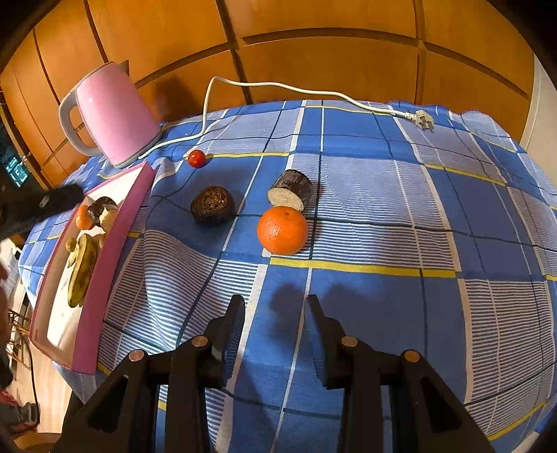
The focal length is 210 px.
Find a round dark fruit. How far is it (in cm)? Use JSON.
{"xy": [212, 205], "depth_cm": 19.6}
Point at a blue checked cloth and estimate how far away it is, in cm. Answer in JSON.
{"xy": [383, 195], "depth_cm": 19.4}
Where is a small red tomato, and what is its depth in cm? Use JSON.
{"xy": [197, 159], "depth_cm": 26.5}
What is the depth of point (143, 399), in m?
0.046
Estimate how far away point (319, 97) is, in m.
0.350
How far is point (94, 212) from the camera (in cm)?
22.4
